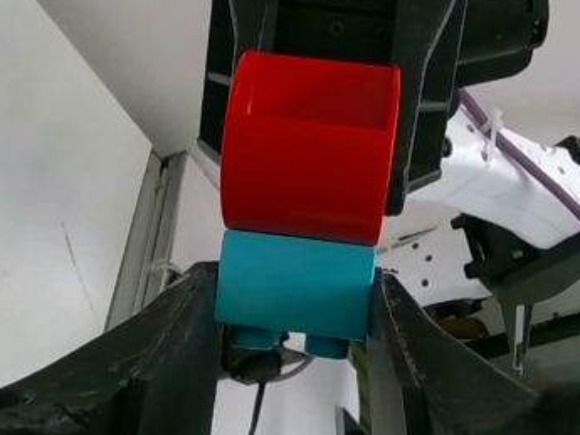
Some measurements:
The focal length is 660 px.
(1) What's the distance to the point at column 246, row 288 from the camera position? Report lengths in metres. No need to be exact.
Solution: 0.13m
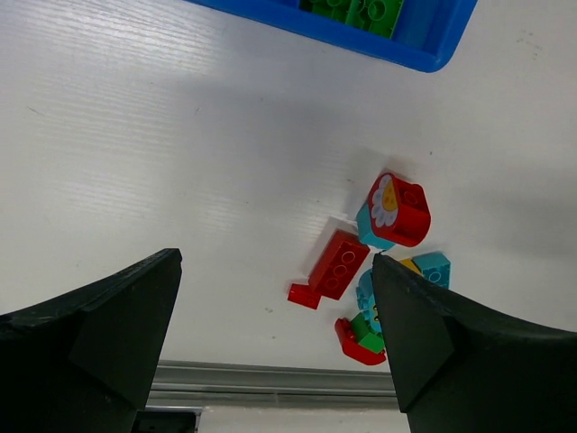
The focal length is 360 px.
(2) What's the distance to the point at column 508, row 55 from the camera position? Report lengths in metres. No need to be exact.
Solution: 0.29m
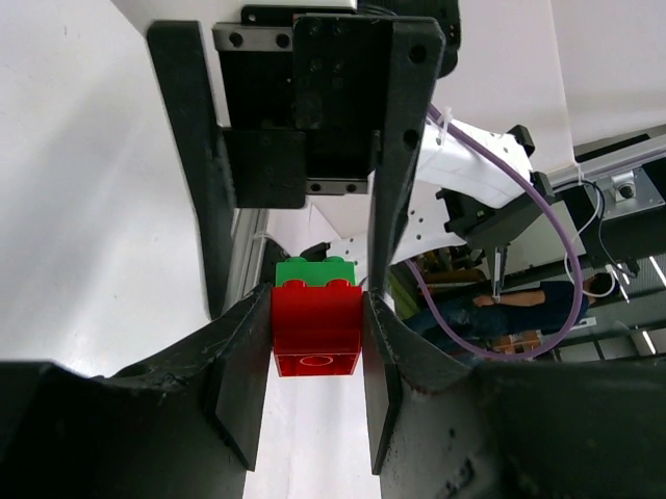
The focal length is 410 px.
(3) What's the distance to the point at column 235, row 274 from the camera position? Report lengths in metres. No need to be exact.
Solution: 0.64m
